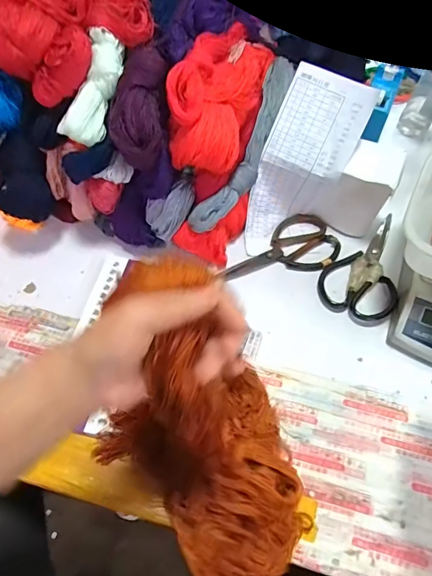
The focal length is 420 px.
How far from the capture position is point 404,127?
836 millimetres

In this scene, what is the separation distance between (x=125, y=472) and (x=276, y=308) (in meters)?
0.286

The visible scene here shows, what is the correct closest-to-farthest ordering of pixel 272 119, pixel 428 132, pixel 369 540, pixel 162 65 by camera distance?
pixel 369 540
pixel 162 65
pixel 272 119
pixel 428 132

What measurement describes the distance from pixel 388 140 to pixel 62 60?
2.080 feet

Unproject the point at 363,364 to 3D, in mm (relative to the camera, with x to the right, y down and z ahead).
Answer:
(197, 102, 565)

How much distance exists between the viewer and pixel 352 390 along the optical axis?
0.540m

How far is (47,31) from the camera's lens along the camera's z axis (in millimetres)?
494

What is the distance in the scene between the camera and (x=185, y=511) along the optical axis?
42.1 centimetres

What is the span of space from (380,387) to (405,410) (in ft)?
0.129

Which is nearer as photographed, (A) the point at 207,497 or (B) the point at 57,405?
(B) the point at 57,405

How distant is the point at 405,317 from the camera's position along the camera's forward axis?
1.832 feet

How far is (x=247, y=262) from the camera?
63.2 centimetres

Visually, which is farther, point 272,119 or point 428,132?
point 428,132

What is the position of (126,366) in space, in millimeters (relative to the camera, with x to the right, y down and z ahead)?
(-58, 51, 274)

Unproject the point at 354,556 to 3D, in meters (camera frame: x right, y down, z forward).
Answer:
(0.144, 0.280, 0.441)

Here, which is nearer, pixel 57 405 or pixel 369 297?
pixel 57 405

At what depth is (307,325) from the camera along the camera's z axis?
589 mm

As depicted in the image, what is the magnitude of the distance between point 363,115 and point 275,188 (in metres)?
0.156

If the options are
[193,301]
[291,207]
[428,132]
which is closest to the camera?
[193,301]

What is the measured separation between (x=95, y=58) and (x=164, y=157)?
0.455ft

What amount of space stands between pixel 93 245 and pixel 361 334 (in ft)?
1.337

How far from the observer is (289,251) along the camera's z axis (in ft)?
2.108

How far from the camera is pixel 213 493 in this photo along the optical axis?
16.02 inches
